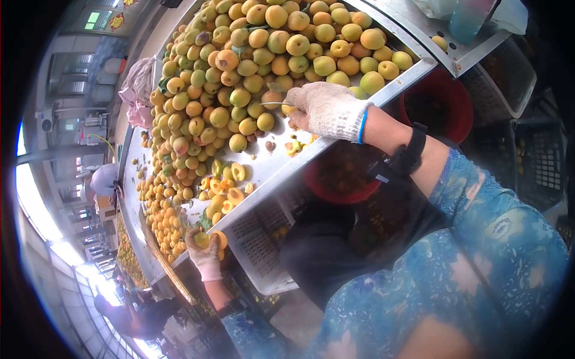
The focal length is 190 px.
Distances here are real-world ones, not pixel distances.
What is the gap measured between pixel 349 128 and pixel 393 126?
0.056 meters

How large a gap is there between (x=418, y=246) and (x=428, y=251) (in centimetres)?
2.8

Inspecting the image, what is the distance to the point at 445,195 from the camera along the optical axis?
19.2 cm

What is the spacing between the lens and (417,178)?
21.7 centimetres

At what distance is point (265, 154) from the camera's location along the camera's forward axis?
0.440 meters

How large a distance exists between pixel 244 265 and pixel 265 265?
0.116 m

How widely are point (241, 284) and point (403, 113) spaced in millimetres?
933

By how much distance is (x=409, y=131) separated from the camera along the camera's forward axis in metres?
0.203

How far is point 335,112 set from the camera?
0.223 m

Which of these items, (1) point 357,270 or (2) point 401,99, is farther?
(2) point 401,99

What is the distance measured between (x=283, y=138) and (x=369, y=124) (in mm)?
238

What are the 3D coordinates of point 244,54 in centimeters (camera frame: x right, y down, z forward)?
(-11.6, -25.7, 31.6)

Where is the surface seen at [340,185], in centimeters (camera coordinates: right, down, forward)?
(13.4, 2.8, 61.6)

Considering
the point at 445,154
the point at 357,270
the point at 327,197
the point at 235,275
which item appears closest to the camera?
the point at 445,154

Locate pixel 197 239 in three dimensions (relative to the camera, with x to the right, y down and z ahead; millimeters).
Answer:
(-258, 159, 398)

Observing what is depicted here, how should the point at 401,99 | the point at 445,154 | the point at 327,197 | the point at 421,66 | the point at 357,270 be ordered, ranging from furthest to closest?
the point at 327,197
the point at 401,99
the point at 357,270
the point at 421,66
the point at 445,154

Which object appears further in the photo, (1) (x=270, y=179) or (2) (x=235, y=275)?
(2) (x=235, y=275)

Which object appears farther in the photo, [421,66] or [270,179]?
[270,179]

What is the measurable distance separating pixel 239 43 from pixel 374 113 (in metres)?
0.302

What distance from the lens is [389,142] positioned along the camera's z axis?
209 millimetres

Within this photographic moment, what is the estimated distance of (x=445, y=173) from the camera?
0.183 meters

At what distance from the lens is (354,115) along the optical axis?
21.5 cm

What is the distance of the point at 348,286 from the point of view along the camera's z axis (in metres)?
0.264
